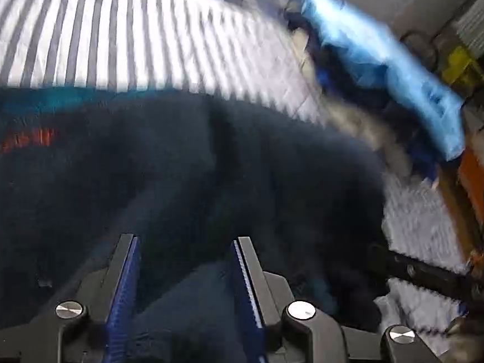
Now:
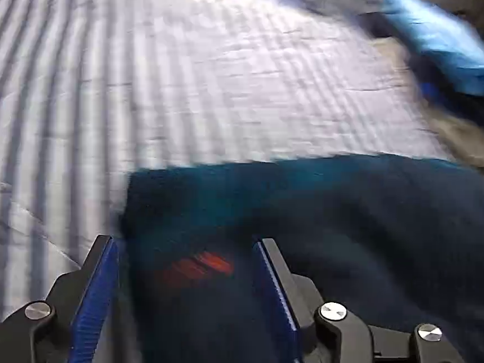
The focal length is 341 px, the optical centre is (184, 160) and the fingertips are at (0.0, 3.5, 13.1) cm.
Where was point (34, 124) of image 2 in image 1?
out of view
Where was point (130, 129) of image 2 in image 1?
[24, 73]
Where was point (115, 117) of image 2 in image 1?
[14, 63]
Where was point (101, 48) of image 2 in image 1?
[20, 13]
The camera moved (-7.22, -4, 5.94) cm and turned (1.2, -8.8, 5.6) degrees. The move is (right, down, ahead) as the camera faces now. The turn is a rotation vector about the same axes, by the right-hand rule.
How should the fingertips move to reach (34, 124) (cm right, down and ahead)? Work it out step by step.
Match in image 1: out of view, so can't triangulate
Depth by eye ≈ 23.4 cm
Right of the camera ≈ -11.1 cm
Down from the camera ≈ -2.6 cm
Offset = (right, down, depth) - fingertips = (-11.1, -2.6, 23.4) - (0.0, 3.5, 13.1) = (-11.1, -6.1, 10.3) cm
Between the fingers? no
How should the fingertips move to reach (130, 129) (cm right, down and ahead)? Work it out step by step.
Match in image 1: (24, 73)
Lens distortion: too large to triangulate
Depth by eye ≈ 25.4 cm
Right of the camera = (x - centre x) · depth / focal length = (130 - 184) · 25.4 / 341 = -4.0 cm
Down from the camera = (y - centre y) · depth / focal length = (129 - 160) · 25.4 / 341 = -2.3 cm
Offset = (right, down, depth) - fingertips = (-4.0, -2.3, 25.4) - (0.0, 3.5, 13.1) = (-4.0, -5.8, 12.3) cm
Between the fingers? no
